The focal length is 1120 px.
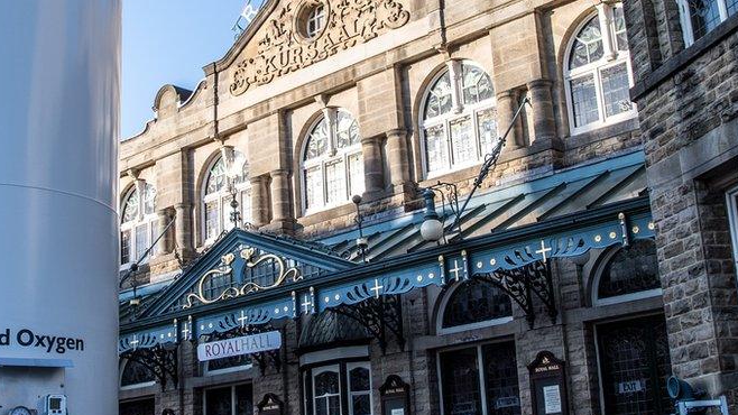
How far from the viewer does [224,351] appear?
21.0m

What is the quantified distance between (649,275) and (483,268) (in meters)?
3.16

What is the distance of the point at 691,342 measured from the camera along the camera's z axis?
39.5 ft

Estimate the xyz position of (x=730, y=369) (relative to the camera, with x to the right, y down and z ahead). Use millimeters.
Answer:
(3731, 1672, 11573)

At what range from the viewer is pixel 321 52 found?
2587cm

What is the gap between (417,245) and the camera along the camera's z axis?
2020cm

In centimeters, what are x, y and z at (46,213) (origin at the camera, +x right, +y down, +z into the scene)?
(-273, 5, 942)

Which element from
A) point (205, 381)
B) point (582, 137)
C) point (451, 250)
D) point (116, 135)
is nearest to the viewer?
point (116, 135)

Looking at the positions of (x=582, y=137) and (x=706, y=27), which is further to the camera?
(x=582, y=137)

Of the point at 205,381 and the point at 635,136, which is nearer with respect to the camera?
the point at 635,136

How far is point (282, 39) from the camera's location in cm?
2698

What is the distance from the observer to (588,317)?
19169mm

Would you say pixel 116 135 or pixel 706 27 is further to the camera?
pixel 706 27

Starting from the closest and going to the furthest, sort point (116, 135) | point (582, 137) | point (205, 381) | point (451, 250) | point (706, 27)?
point (116, 135), point (706, 27), point (451, 250), point (582, 137), point (205, 381)

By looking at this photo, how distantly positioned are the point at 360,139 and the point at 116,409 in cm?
1543

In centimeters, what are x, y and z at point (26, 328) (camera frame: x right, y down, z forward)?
(-281, 99, 911)

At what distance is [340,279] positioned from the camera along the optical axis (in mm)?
19426

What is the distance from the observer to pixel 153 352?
26666 mm

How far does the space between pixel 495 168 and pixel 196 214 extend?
9.46 metres

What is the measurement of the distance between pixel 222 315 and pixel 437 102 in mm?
6537

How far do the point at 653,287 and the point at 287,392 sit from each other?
8.52 metres

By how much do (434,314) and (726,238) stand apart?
33.0 ft

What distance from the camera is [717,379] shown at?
37.6 feet
